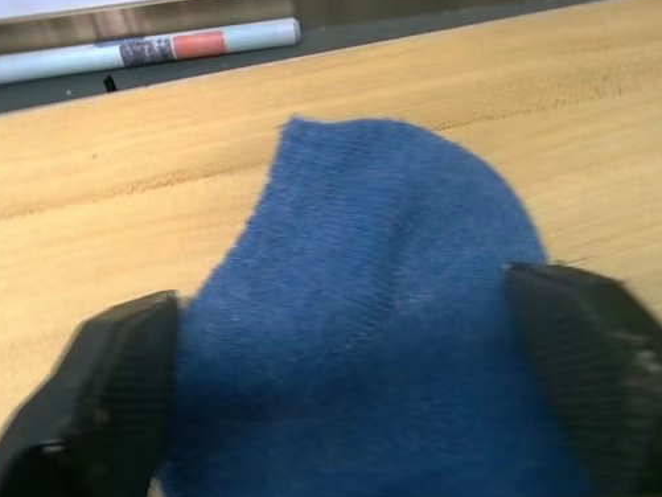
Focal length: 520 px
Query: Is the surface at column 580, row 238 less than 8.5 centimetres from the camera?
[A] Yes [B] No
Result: B
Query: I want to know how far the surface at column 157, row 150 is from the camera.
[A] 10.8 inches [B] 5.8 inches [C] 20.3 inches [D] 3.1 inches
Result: B
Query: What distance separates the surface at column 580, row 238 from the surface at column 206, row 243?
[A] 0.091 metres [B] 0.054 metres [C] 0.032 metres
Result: A
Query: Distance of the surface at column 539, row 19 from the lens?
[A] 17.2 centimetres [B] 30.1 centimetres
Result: A
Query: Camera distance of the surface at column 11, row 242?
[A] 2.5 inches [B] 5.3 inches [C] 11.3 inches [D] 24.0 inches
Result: B
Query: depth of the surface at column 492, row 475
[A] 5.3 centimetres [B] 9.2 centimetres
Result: B
